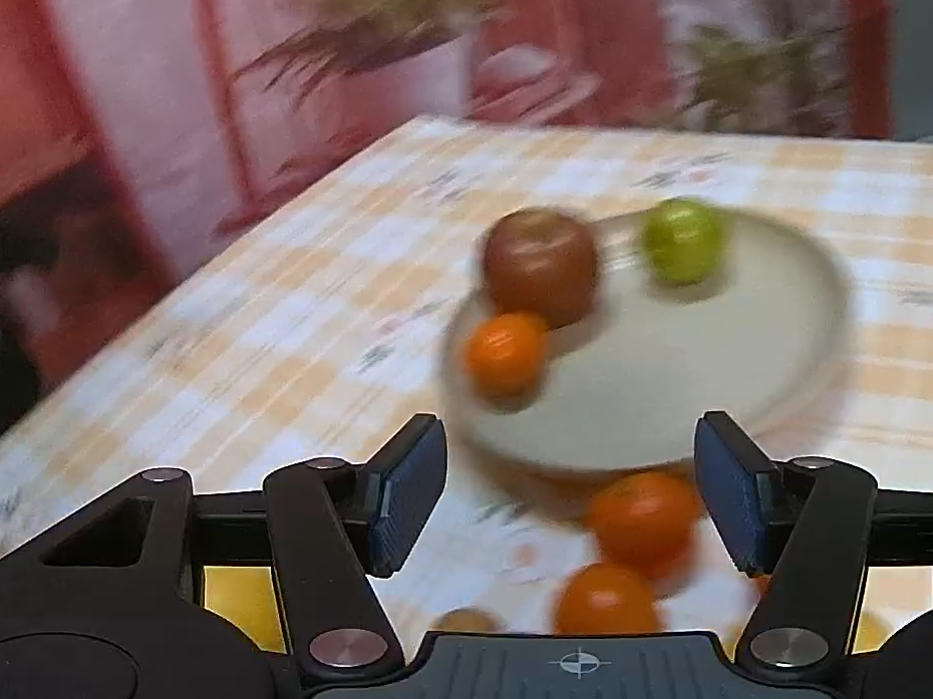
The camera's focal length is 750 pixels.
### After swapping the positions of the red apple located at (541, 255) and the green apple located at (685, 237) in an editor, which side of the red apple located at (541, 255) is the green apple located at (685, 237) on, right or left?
Left

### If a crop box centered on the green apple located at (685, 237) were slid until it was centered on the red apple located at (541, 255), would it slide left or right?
Left

